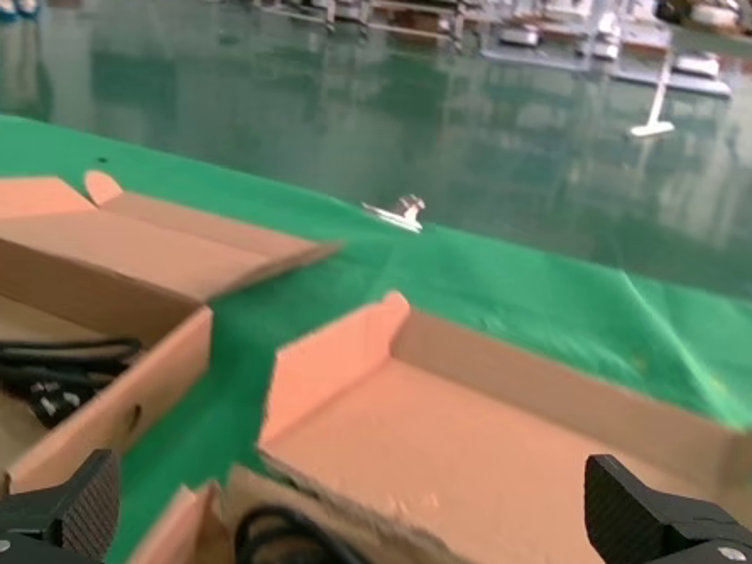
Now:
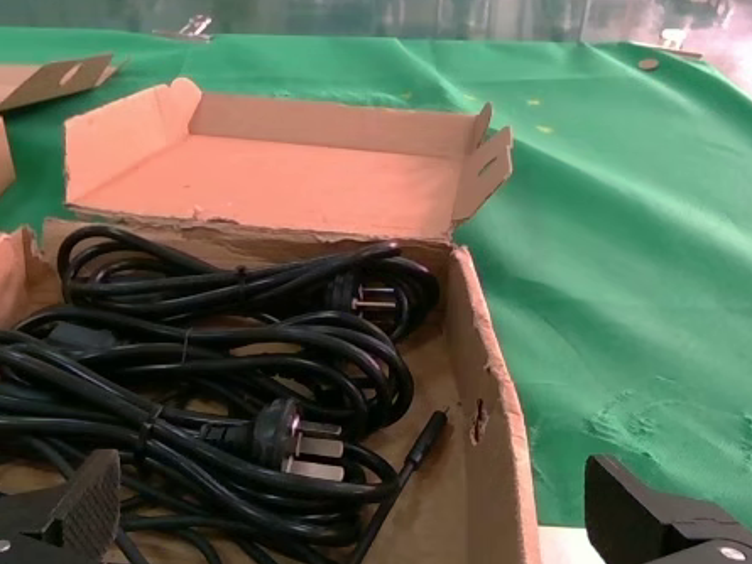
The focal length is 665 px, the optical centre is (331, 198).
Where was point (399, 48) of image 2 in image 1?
[629, 288]
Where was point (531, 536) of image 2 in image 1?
out of view
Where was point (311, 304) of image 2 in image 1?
out of view
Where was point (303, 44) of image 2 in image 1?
[520, 258]
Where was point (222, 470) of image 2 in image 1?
out of view
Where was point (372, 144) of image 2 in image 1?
[599, 431]
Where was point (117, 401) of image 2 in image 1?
out of view
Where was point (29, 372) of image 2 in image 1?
out of view
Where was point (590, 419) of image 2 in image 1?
out of view
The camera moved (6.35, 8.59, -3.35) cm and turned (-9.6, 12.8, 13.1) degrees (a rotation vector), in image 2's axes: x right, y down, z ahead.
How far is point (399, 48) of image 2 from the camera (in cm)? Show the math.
In image 1: (629, 288)
Lens distortion: small
With the camera's turn undone = (629, 288) rotated by (9.6, -12.8, -13.1) degrees = (464, 126)
Disparity in y = 126 - 48 = 78 px
Pixels from centre = 126 - 198 = -72 px
Depth = (focal length * move down - pixels from centre * move ahead) / disparity = (665 * 8.59 - (-72) * (-3.35)) / 78 = (5712.35 - 241.2) / 78 = 5471.15 / 78 = 70.1 cm
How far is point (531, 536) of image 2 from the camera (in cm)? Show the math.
In image 1: out of view, so can't triangulate
Depth ~ 19.3 cm
